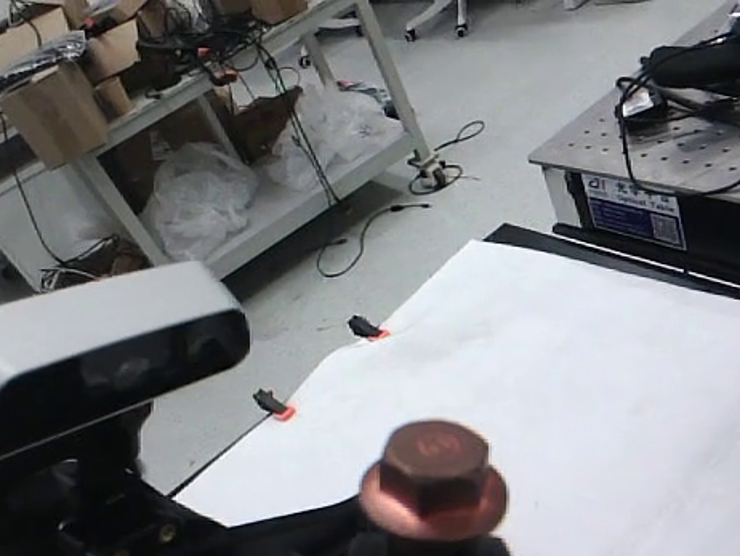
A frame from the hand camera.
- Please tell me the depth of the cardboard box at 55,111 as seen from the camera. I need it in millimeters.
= 1797
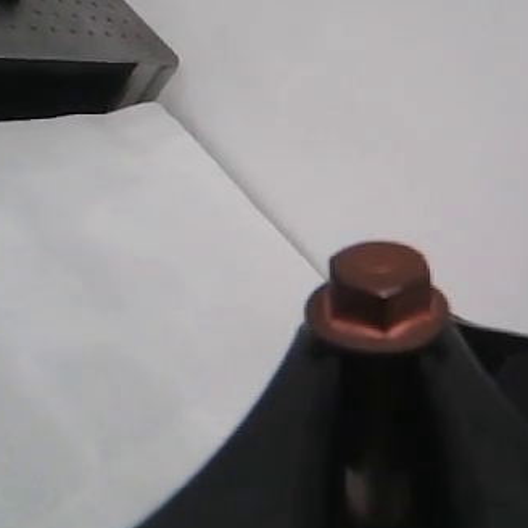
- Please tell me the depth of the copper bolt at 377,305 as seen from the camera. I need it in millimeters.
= 101
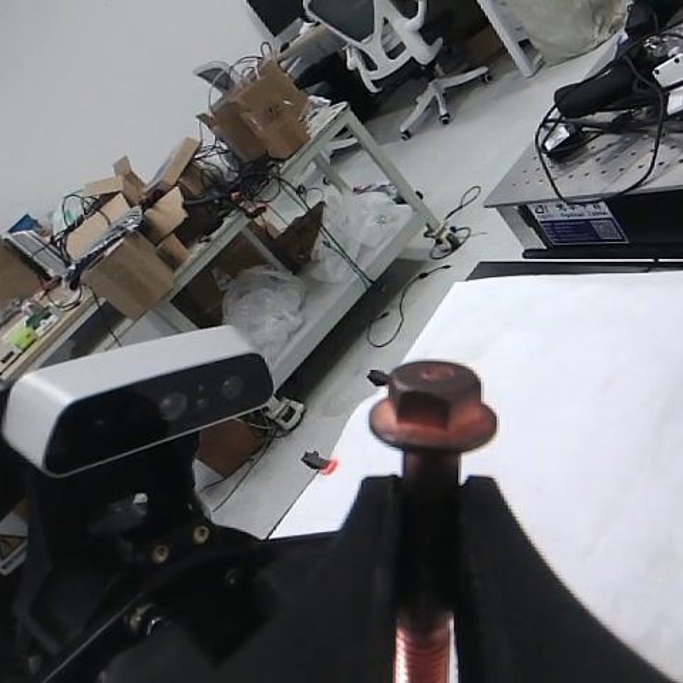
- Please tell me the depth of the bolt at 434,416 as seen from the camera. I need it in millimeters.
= 104
